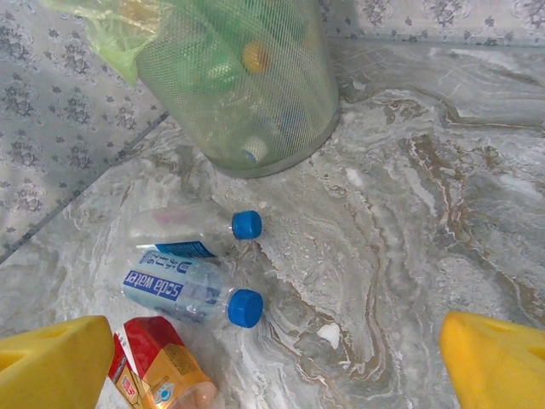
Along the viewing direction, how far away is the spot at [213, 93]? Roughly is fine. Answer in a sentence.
The spot at [213, 93] lies at roughly 34 centimetres from the camera.
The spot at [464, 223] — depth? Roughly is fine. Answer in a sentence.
From the viewpoint of this photo, the spot at [464, 223] is 30 centimetres away.
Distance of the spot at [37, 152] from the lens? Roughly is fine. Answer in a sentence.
The spot at [37, 152] appears at a camera distance of 58 centimetres.
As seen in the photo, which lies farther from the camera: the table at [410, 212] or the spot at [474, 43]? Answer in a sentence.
Between the table at [410, 212] and the spot at [474, 43], the more distant from the lens is the spot at [474, 43].
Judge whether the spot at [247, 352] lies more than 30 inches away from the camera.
no
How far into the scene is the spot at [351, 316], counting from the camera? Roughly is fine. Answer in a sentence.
In camera coordinates, the spot at [351, 316] has a depth of 29 centimetres.
